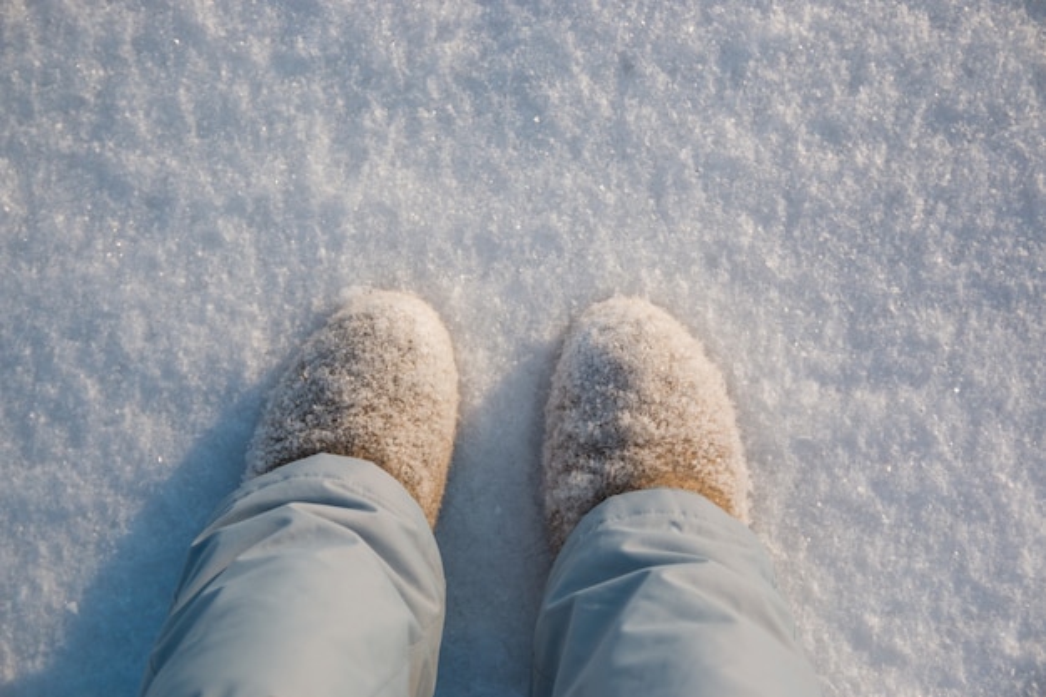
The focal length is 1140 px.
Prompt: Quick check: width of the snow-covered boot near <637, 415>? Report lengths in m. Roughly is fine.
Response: 0.11 metres

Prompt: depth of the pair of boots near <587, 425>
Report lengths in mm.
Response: 629 millimetres

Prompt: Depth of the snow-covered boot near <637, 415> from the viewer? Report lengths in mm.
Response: 633 millimetres

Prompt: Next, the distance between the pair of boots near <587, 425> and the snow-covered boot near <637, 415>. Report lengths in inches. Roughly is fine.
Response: 1 inch

